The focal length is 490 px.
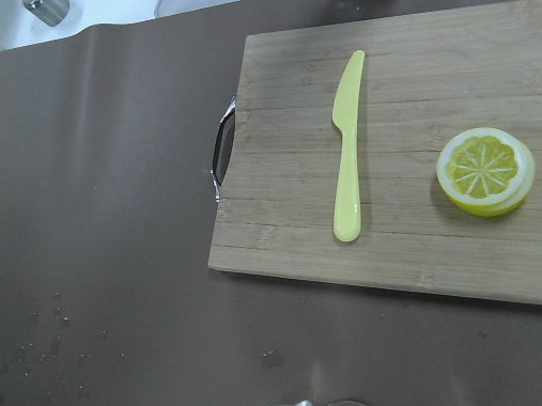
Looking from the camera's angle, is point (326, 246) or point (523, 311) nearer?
point (523, 311)

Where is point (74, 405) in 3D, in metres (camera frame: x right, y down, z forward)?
(-0.192, 0.198, 0.474)

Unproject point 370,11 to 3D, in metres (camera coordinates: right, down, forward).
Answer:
(0.092, -0.179, 0.464)

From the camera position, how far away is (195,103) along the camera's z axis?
0.522 meters

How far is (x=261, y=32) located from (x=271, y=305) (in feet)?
0.915

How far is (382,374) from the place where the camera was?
37.7cm

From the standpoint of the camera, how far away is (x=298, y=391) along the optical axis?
398mm

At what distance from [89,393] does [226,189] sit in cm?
23.9

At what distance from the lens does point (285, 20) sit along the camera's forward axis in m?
0.503

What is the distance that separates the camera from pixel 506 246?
35.5 cm

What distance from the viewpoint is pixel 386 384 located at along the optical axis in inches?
14.73

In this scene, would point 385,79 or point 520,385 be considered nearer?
point 520,385

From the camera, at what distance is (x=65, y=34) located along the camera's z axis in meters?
0.810

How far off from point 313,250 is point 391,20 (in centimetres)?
21.5

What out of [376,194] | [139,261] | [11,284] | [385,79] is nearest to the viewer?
[376,194]

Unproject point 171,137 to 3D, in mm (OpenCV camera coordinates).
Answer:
(-106, -70, 522)

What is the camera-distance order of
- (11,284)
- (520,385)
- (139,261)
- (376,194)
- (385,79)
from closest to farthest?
1. (520,385)
2. (376,194)
3. (385,79)
4. (139,261)
5. (11,284)

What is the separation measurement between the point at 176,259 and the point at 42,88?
0.329 meters

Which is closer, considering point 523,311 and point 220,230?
point 523,311

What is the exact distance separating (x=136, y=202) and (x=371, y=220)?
0.827 feet

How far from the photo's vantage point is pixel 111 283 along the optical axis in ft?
1.636

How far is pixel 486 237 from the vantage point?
36.1 centimetres

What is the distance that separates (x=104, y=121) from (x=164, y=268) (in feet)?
0.670
